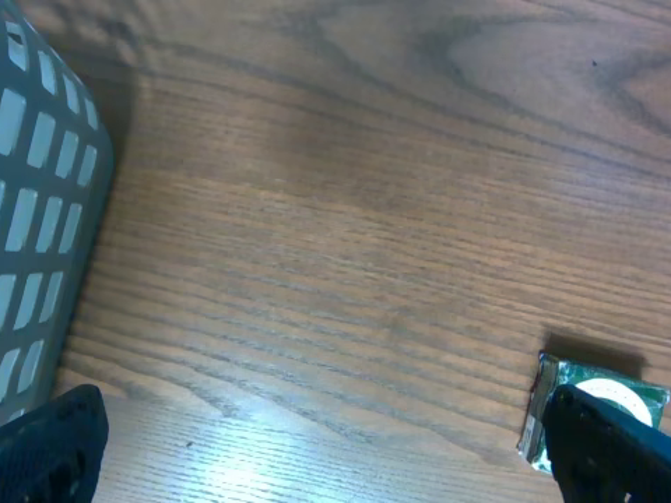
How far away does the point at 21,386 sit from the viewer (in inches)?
8.65

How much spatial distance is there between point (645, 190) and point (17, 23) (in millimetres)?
340

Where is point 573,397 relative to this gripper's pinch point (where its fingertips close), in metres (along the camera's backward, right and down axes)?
(0.009, 0.049, -0.006)

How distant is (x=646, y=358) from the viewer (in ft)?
0.919

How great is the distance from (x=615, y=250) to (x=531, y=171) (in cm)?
7.1

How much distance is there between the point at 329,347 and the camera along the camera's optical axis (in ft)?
0.909

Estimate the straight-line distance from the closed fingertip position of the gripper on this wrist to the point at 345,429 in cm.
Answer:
19.4

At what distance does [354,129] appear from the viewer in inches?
11.26

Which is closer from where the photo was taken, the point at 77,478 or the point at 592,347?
the point at 77,478

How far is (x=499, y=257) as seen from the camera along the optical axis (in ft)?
0.927

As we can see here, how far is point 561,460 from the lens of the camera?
0.284ft

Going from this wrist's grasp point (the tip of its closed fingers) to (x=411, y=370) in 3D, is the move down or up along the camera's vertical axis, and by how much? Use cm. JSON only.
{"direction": "down", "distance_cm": 3.9}

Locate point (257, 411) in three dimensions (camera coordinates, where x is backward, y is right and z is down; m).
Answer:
(-0.274, -0.047, 0.097)

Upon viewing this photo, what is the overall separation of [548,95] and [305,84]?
0.154 m

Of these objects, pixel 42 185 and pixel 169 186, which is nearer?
pixel 42 185

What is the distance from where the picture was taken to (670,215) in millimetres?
286

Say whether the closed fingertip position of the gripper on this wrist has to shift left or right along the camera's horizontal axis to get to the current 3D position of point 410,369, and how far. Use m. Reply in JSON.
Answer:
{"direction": "right", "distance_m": 0.049}

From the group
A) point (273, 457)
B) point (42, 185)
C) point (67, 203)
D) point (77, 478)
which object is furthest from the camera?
point (273, 457)

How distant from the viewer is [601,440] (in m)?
0.075

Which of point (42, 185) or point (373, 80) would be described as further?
point (373, 80)

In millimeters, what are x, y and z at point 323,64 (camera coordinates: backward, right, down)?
(-288, -8, -119)

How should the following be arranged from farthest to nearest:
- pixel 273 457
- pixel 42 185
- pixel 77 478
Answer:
pixel 273 457 > pixel 42 185 > pixel 77 478

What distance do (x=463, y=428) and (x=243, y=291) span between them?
0.515ft

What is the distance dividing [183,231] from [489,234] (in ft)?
0.623

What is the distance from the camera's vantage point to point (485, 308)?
0.280m

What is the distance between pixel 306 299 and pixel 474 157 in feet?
0.450

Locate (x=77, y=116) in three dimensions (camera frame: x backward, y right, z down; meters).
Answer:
(-0.212, -0.123, -0.065)
